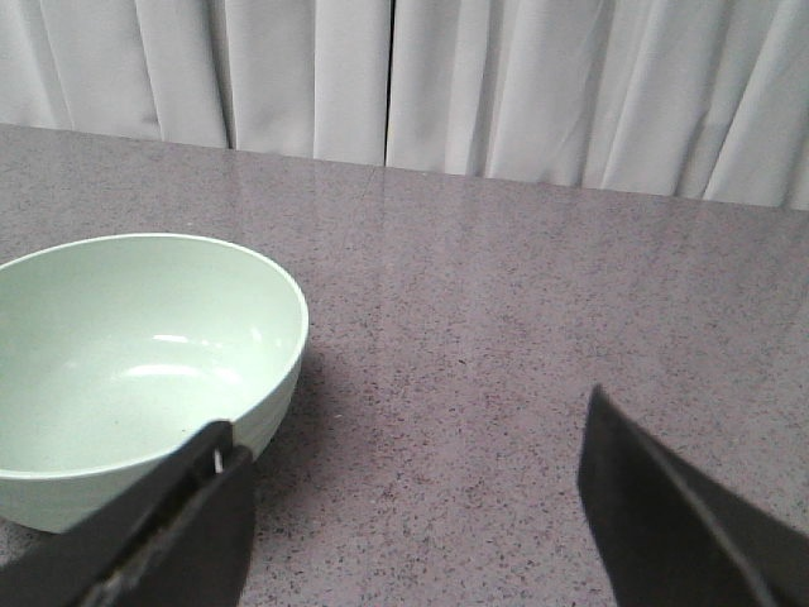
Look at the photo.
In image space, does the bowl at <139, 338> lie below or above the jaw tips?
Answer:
above
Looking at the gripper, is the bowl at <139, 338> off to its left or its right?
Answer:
left
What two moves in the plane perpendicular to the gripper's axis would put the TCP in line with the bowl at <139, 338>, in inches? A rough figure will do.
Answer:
left by 7 / down by 4
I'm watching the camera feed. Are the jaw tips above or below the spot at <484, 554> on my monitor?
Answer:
above
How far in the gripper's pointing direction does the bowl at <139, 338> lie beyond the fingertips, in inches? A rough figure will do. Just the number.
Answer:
11
